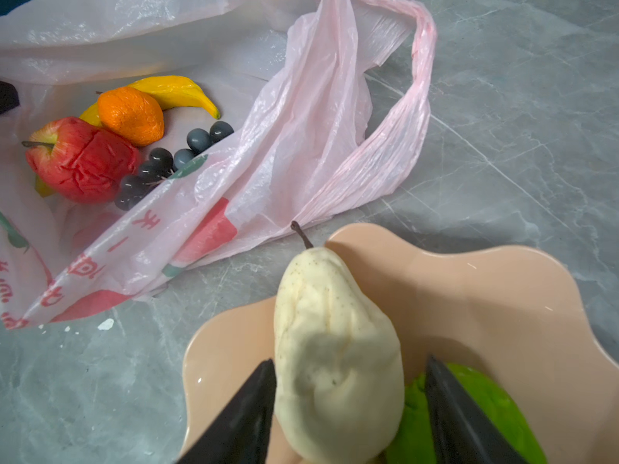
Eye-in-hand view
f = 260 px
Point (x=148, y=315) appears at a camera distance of 23.8 cm.
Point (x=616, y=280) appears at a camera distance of 14.9 cm.
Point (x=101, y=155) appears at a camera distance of 25.5 cm.
